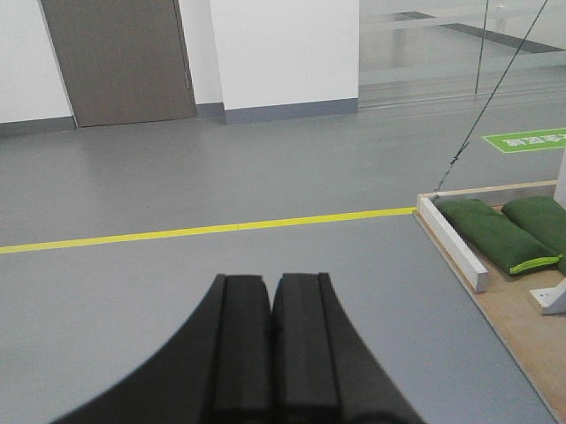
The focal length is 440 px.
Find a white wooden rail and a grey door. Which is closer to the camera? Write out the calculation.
White wooden rail: at (451, 243), depth ~ 149.4 cm
Grey door: at (120, 57), depth ~ 311.4 cm
Comparison: 149.4 < 311.4
Closer: white wooden rail
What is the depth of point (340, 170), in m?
2.271
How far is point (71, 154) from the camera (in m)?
2.838
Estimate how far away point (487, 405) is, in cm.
103.5
